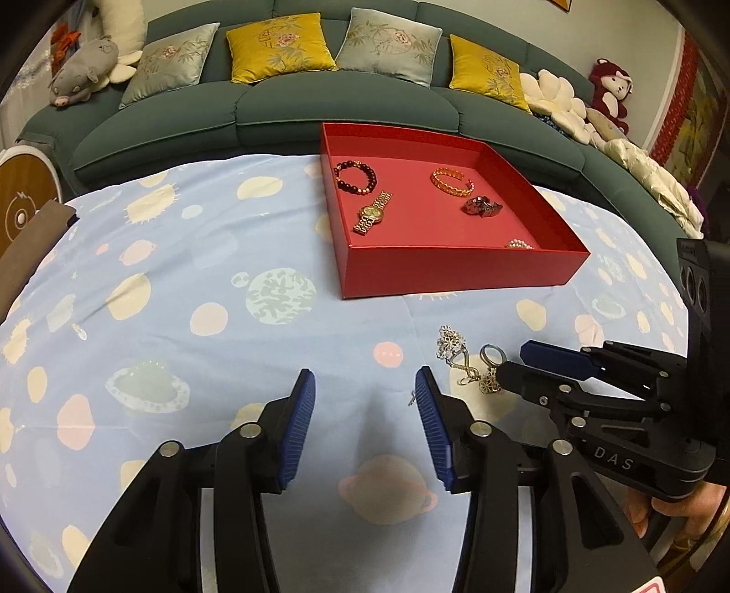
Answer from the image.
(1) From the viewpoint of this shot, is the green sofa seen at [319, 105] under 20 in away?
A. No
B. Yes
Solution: A
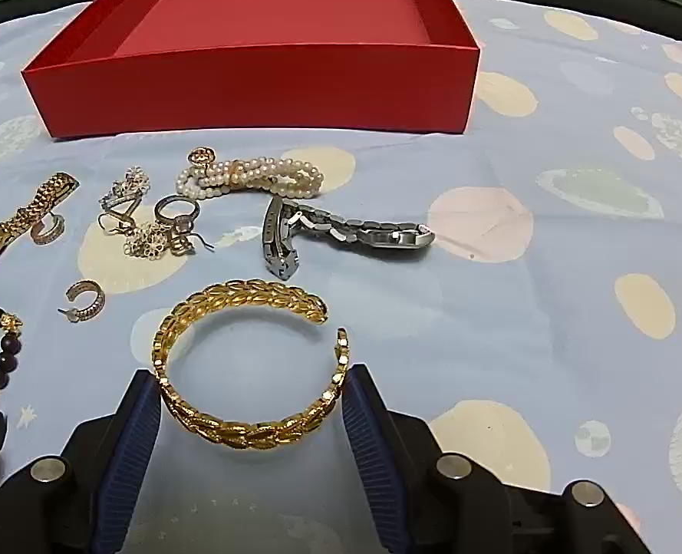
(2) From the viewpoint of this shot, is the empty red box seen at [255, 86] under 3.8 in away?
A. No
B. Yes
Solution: A
